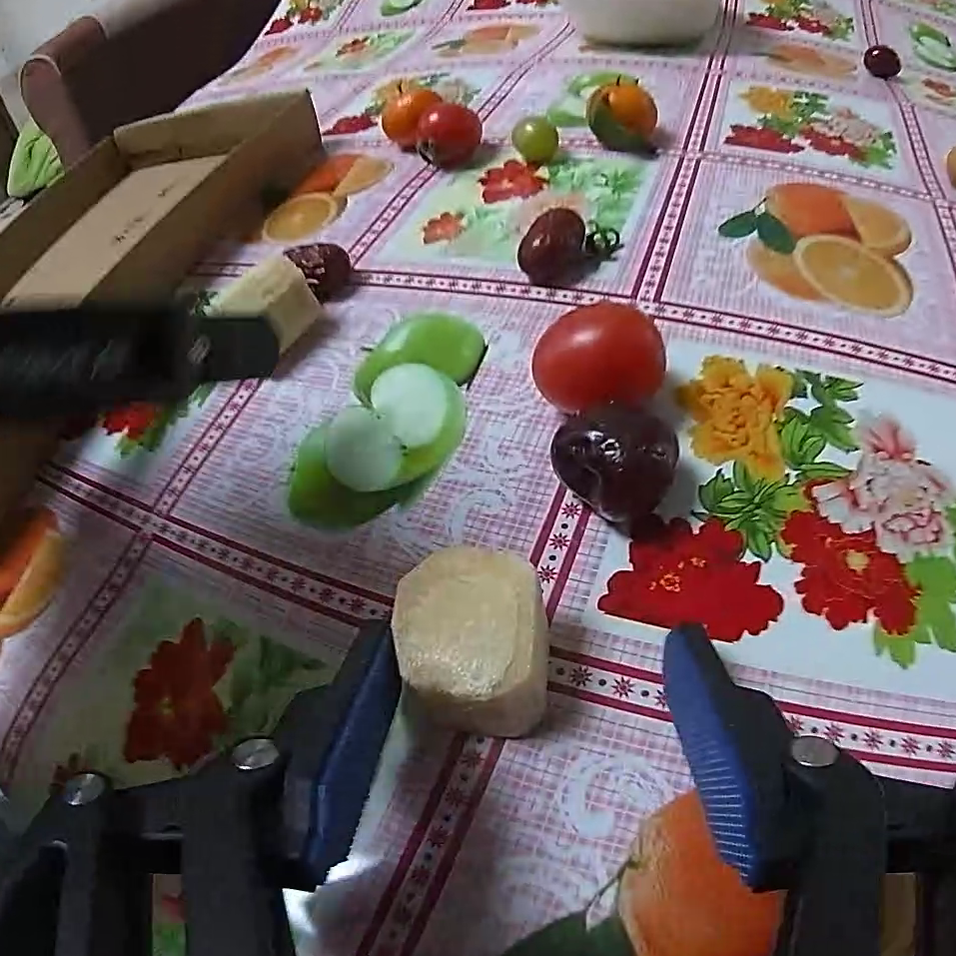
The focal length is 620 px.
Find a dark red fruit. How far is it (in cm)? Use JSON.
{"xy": [882, 61], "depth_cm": 30.0}
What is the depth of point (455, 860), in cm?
10.4
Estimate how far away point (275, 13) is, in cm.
49.6
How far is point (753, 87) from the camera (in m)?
0.297
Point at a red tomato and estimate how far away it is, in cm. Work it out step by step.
Pixel: (599, 354)
Opposite edges: (531, 364), (663, 347)
Size in the image = √((663 − 531)² + (364 − 347)²) = 133 px
True size ≈ 3.4 cm
Distance from the camera = focal length × true size ÷ size in the image = 620 × 3.4 ÷ 133 = 15.8 cm
